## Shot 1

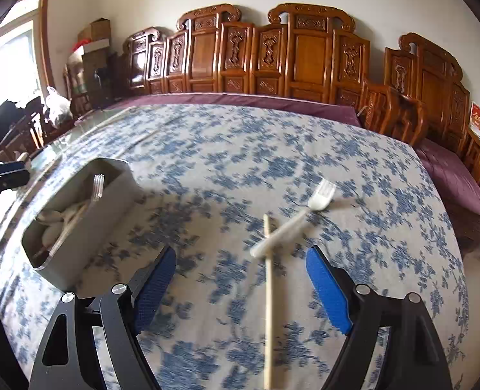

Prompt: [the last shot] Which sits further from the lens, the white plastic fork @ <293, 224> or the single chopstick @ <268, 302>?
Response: white plastic fork

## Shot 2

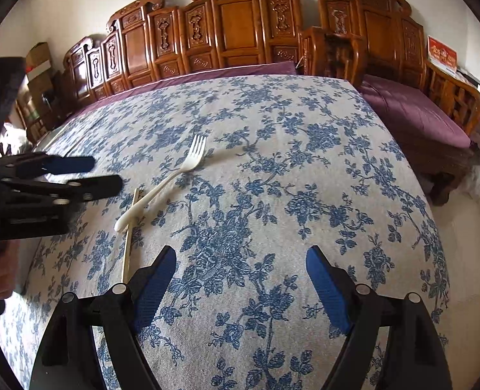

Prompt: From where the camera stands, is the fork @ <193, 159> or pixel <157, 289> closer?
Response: pixel <157, 289>

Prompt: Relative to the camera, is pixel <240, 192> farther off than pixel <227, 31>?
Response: Nope.

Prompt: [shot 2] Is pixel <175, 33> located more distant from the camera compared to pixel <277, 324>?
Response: Yep.

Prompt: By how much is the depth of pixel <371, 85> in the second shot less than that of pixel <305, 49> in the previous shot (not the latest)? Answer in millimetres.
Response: 288

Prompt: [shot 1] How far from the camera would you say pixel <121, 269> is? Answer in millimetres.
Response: 191

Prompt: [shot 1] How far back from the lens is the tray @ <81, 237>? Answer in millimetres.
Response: 180

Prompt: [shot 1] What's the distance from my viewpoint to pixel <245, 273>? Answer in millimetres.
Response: 192

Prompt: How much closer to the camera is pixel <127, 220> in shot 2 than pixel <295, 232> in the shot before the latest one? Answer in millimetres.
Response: 41

